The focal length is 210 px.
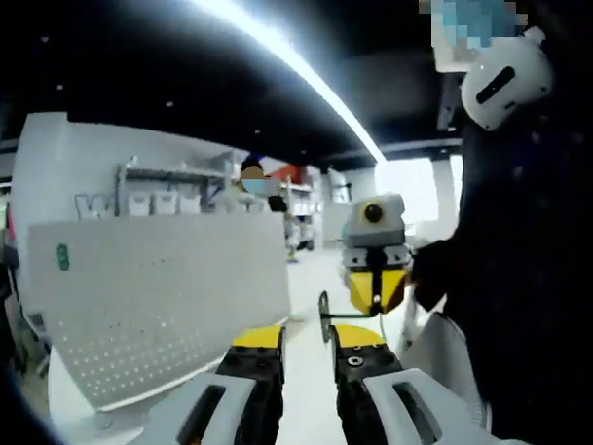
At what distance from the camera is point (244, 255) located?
1.758 feet

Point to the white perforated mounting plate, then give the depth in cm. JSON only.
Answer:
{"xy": [157, 302], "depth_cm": 31.8}

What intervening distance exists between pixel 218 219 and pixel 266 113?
122.84 inches

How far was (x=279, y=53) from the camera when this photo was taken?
1.373 metres

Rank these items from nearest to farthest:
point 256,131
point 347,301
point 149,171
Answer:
1. point 347,301
2. point 149,171
3. point 256,131

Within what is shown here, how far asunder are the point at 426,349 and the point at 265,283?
0.464 metres

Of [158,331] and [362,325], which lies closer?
[158,331]

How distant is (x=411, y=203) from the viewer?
4675 mm

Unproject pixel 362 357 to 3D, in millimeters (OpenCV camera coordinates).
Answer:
(27, 55, 68)

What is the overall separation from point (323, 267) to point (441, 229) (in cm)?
434.1

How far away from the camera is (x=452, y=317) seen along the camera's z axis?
239mm

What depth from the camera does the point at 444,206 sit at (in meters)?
4.164

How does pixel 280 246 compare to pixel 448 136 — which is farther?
pixel 448 136

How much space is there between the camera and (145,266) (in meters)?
0.309

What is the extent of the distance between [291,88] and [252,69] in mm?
680

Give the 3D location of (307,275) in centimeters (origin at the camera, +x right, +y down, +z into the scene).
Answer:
(6.5, 32.5, 125.7)

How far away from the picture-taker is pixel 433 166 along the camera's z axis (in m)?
4.362

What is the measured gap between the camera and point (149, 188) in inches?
88.05
